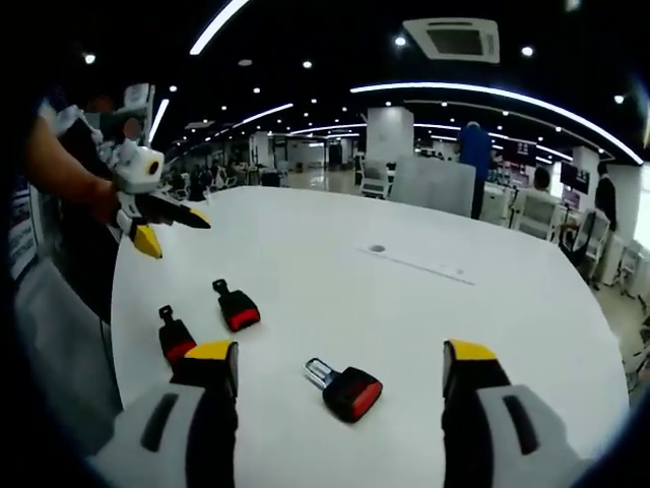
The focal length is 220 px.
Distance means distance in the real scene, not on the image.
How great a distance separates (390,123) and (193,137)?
557.8cm

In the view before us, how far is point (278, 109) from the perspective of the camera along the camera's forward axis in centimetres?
480.8

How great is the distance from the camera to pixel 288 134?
565.0cm

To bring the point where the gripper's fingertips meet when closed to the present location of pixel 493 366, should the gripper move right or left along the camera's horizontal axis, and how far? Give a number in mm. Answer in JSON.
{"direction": "right", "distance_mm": 71}

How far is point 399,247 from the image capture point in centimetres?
54.3

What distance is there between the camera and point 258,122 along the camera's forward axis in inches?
210.52

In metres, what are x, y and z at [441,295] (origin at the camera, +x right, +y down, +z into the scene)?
(0.198, 0.085, 0.348)

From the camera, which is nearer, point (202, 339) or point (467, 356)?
point (467, 356)

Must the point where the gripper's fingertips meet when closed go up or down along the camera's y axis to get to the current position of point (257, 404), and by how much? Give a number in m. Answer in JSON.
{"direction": "down", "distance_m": 0.103}

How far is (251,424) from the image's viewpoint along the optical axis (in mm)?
149

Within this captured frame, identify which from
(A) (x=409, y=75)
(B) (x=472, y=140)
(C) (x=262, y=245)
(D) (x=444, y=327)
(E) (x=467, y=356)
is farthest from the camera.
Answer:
(A) (x=409, y=75)

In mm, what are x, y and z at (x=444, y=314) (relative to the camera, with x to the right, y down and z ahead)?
(181, 107, 301)

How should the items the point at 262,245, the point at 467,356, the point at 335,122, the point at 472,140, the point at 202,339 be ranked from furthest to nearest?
1. the point at 335,122
2. the point at 472,140
3. the point at 262,245
4. the point at 202,339
5. the point at 467,356

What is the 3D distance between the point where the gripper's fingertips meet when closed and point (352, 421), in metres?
0.111

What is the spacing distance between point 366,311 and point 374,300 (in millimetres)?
33

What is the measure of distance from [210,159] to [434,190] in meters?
6.317

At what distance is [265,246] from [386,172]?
2.736m

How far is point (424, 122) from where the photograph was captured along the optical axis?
196.91 inches

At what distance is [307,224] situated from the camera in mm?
722

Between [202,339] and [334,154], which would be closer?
[202,339]

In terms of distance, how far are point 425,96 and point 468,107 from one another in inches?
49.42

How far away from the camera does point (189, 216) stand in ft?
0.840

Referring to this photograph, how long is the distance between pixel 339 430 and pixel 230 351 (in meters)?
0.147

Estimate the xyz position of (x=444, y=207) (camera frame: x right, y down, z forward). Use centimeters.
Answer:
(56.7, -20.7, 96.7)

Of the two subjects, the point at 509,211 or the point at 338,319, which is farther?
the point at 509,211

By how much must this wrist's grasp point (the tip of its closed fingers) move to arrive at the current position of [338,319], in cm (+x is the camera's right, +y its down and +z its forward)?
(0.5, 4.3, 18.0)

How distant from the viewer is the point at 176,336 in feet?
0.682
